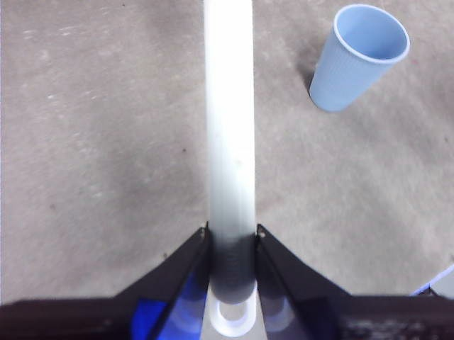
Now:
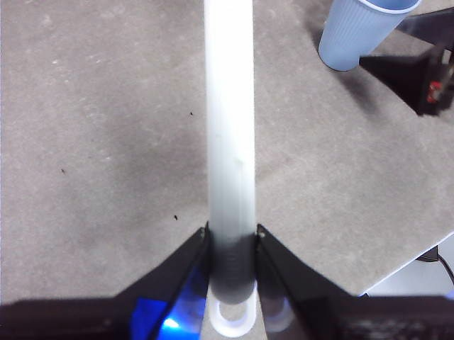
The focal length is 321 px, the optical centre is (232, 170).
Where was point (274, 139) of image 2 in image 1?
[266, 177]
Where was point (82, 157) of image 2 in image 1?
[73, 193]
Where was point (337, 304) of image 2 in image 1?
on the gripper
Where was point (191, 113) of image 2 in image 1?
[184, 150]
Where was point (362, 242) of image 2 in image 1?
[353, 284]
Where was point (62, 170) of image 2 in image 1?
[52, 206]
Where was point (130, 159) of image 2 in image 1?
[122, 196]
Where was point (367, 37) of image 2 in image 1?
[355, 82]
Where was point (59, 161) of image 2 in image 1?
[49, 197]
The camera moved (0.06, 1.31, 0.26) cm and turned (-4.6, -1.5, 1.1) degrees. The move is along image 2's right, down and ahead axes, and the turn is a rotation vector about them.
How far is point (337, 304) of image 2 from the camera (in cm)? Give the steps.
In image 1: it moves with the camera, so can't triangulate
Depth: about 5.6 cm
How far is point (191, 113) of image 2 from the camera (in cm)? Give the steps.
In image 1: (184, 150)
Lens distortion: small
Without the rotation = (184, 150) rotated by (4.6, 1.5, -1.1) degrees = (192, 125)
Disparity in y = 125 - 113 = 12 px
Pixels from centre = 125 - 170 = -45 px
Depth = (focal length * move down - pixels from centre * move ahead) / disparity = (321 * 1.31 - (-45) * 0.26) / 12 = (420.51 - (-11.7)) / 12 = 432.21 / 12 = 36.0 cm
